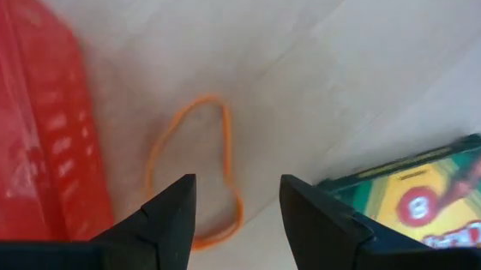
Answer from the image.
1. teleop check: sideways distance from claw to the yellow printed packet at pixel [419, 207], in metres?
right by 0.077
